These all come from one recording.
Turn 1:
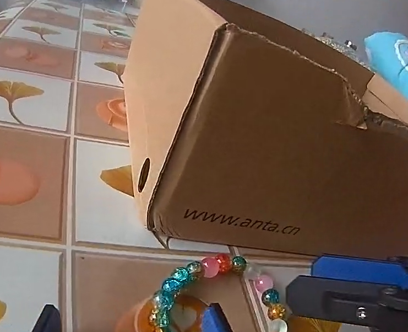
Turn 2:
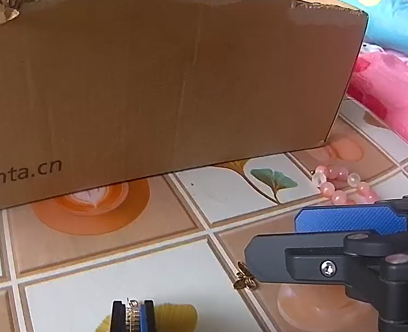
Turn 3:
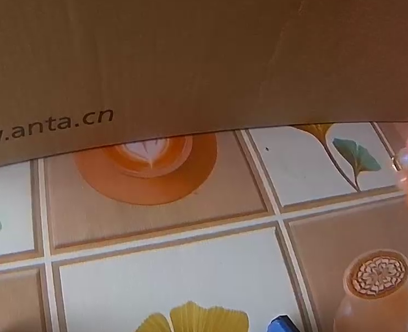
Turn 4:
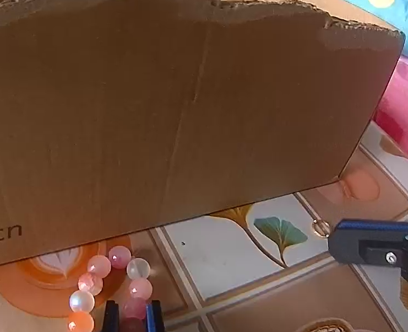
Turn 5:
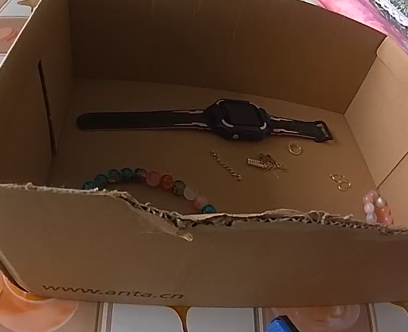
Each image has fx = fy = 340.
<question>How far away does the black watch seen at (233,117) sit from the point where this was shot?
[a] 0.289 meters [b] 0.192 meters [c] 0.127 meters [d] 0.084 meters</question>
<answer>[a]</answer>
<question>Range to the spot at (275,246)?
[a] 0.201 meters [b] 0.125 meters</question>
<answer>[b]</answer>
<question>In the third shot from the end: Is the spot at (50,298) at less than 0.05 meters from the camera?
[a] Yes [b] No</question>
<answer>[b]</answer>
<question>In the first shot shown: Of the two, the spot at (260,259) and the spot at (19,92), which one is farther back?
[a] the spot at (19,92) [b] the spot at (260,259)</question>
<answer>[a]</answer>
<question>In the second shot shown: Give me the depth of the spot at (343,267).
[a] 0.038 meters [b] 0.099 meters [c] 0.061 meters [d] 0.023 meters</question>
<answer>[b]</answer>
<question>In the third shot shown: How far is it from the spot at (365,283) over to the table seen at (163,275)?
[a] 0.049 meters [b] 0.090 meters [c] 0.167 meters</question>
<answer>[b]</answer>
